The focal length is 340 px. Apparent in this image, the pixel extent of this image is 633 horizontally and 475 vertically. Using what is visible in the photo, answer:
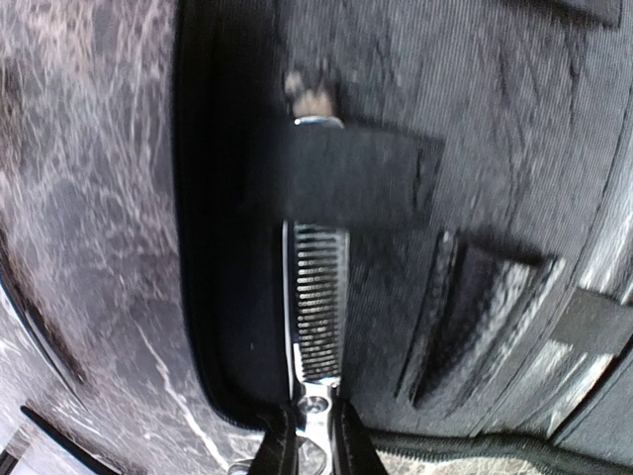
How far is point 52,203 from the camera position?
84 mm

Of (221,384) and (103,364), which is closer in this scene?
(221,384)

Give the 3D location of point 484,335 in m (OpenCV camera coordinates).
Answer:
(0.040, 0.022, 0.068)

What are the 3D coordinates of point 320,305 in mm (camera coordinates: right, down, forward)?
(3, 14, 71)

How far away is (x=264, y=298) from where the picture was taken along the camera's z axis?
0.259 ft

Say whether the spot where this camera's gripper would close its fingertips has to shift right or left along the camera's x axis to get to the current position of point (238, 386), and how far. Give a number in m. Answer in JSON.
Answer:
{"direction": "left", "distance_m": 0.023}

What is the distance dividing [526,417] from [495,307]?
58 mm

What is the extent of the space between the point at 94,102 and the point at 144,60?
0.019 m

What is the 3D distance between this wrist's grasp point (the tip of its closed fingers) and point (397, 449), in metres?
0.033

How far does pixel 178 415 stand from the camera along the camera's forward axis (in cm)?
12.4

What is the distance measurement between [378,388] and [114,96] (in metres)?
0.102

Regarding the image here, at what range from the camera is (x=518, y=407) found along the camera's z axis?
0.084 metres

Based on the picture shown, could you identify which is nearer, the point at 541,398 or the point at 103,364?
the point at 541,398

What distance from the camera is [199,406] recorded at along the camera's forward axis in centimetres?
11.7

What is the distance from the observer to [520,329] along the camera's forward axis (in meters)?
0.069

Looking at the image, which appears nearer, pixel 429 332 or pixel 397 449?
pixel 429 332

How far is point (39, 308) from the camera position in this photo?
0.110 m

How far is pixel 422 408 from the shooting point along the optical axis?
8.5cm

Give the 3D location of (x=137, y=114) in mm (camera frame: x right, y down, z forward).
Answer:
(-40, -29, 69)

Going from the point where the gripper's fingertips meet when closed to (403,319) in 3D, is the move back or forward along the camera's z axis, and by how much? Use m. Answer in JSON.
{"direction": "back", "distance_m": 0.017}

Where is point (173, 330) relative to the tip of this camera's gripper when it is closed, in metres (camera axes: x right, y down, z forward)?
(-0.044, -0.025, 0.006)

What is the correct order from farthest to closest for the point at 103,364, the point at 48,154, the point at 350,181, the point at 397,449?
the point at 103,364 > the point at 397,449 > the point at 48,154 > the point at 350,181

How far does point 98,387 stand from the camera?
0.422 feet

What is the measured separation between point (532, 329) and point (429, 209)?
43 mm

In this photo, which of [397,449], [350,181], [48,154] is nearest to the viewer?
[350,181]

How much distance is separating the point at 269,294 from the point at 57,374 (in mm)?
127
